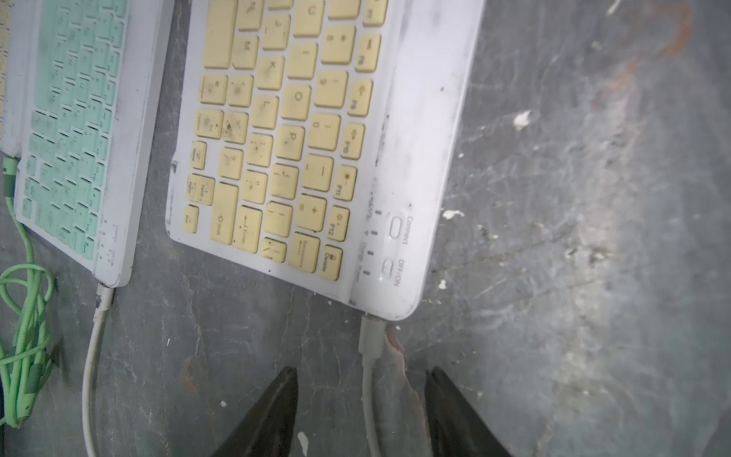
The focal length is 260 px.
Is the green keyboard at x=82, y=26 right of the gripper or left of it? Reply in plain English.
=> The lateral correction needed for the green keyboard at x=82, y=26 is to the left.
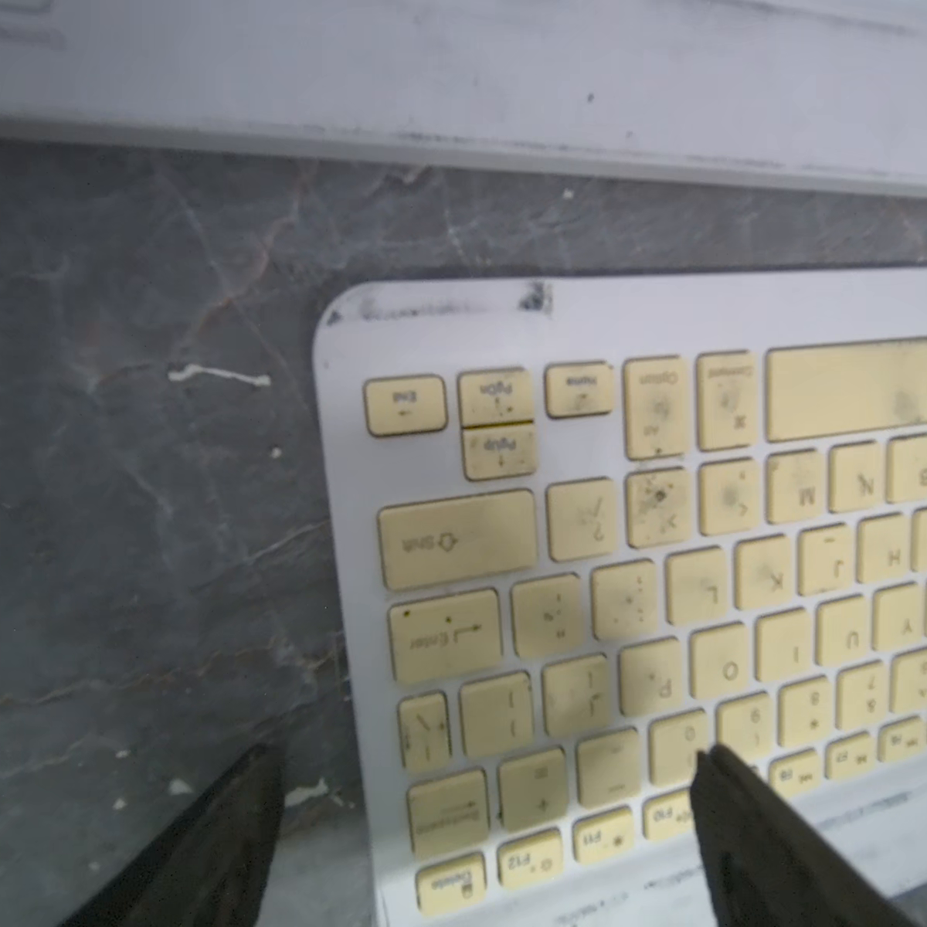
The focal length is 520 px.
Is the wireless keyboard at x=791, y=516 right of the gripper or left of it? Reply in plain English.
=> The lateral correction needed for the wireless keyboard at x=791, y=516 is to the right.
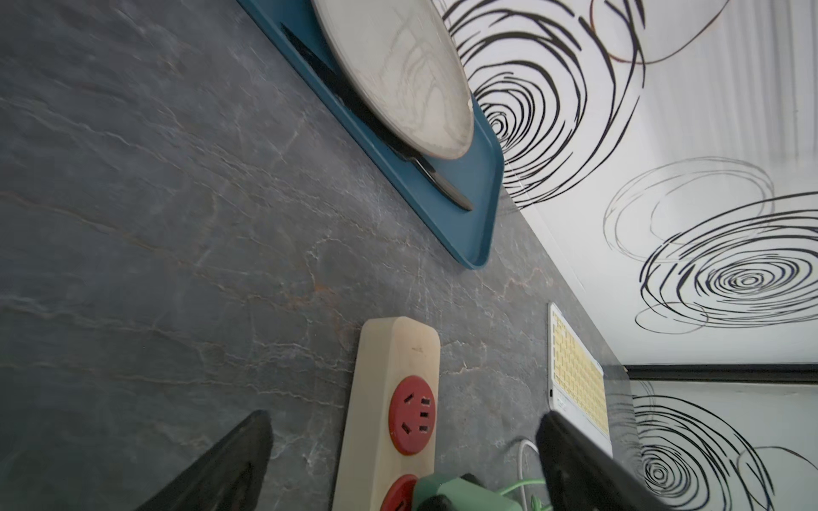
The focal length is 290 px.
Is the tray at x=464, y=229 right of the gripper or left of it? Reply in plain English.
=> The lateral correction needed for the tray at x=464, y=229 is to the right.
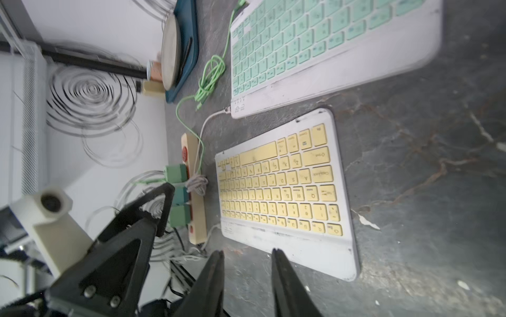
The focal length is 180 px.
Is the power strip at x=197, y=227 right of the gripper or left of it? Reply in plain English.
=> The lateral correction needed for the power strip at x=197, y=227 is to the left.
